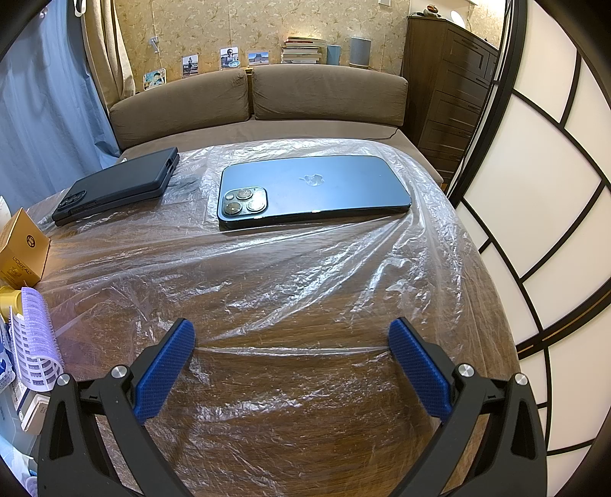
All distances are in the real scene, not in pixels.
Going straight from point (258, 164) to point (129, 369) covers 176 millimetres.
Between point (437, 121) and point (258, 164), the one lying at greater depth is point (437, 121).
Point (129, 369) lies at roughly 62 millimetres from the camera.
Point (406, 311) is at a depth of 119 millimetres.
